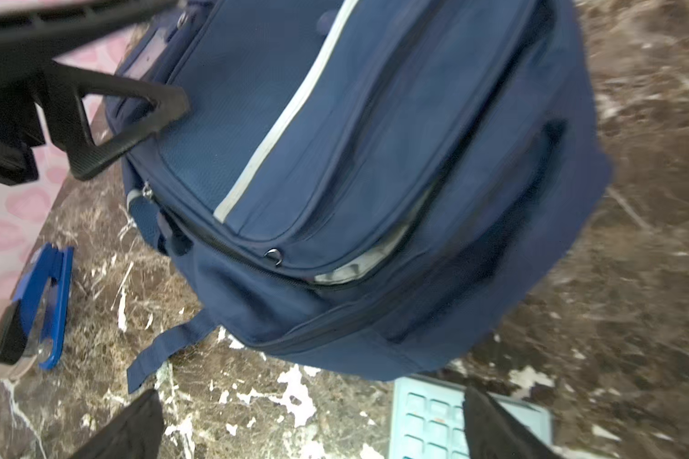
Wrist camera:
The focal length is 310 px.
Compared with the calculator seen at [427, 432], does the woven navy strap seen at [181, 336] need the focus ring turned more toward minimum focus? no
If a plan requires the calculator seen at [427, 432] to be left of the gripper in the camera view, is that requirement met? no
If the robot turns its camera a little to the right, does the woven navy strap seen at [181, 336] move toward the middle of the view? no
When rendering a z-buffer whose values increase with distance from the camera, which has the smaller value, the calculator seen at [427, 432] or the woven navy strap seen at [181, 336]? the calculator
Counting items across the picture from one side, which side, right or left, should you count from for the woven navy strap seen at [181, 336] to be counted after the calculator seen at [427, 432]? right
